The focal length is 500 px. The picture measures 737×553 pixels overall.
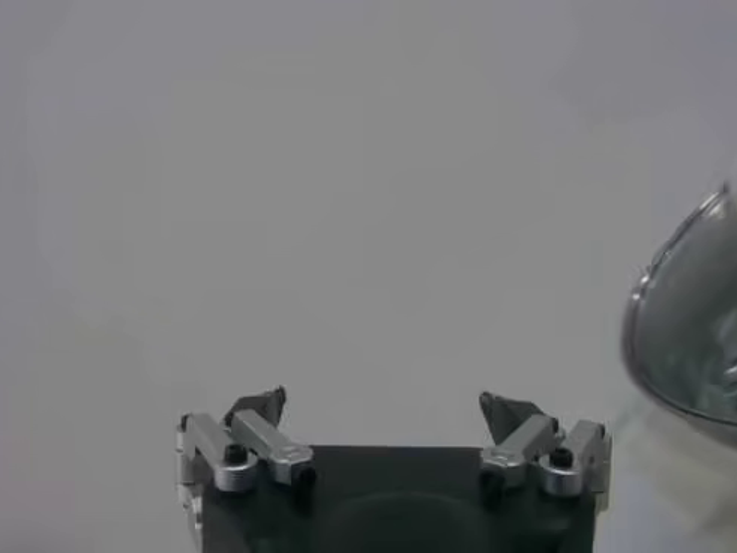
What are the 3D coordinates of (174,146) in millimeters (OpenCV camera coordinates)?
(-235, -157, 597)

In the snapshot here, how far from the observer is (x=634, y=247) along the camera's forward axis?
1.882 ft

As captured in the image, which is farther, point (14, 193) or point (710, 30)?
point (14, 193)

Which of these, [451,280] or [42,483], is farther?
[42,483]

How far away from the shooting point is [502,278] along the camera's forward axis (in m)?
0.59

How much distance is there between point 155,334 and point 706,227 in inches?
23.36

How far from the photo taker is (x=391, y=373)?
0.61 metres

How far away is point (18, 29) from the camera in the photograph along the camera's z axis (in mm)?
585

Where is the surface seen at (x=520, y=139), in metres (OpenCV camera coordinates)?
(0.175, -0.158, 0.569)

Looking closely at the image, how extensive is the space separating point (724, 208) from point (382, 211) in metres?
0.34

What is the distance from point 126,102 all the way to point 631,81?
1.930 ft

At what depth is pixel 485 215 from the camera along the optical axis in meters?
0.58

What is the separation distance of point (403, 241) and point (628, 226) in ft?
0.86

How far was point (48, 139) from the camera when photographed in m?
0.60

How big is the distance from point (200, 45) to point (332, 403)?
46.0 cm

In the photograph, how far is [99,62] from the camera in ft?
1.93

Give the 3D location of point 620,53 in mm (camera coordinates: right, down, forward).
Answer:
(282, -249, 550)

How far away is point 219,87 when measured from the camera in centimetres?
58.5

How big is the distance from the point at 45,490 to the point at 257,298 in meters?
0.41

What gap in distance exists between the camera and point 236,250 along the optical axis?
0.61 metres
